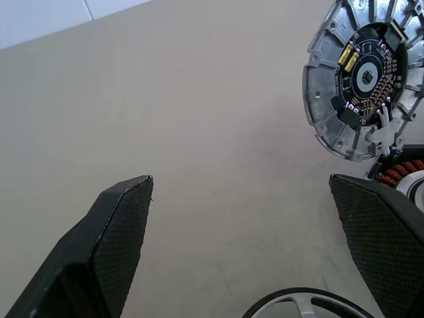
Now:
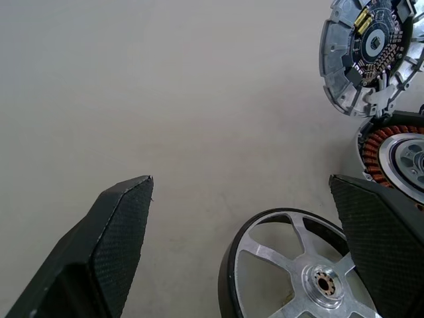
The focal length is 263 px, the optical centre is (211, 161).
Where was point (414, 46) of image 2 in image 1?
[413, 73]
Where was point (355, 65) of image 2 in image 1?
[348, 104]
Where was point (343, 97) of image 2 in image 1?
[340, 143]
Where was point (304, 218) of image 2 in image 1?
[313, 299]
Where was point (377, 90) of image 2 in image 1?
[379, 127]
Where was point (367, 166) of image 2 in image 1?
hidden
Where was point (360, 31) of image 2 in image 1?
[346, 69]
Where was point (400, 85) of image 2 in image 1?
[405, 116]
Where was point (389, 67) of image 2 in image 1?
[388, 98]
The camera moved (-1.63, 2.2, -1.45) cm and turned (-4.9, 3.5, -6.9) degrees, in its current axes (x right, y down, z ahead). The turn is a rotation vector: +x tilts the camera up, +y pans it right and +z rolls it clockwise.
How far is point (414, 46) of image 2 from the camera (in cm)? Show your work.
In image 1: (413, 73)
Lens distortion: too large to triangulate
Estimated depth ≈ 14.6 cm
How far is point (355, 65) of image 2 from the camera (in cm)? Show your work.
In image 1: (348, 104)
Lens distortion: small
Corrected for the turn = (348, 104) rotated by (4.9, -3.5, 6.9) degrees = (338, 98)
Parallax in y = 98 − 65 = 33 px
Pixels from centre = 98 − 161 = -63 px
Depth = (focal length × move down − pixels from centre × move ahead) ÷ parallax = (263 × 2.2 − (-63) × (-1.45)) ÷ 33 = (578.6 − 91.35) ÷ 33 = 487.25 ÷ 33 = 14.8 cm
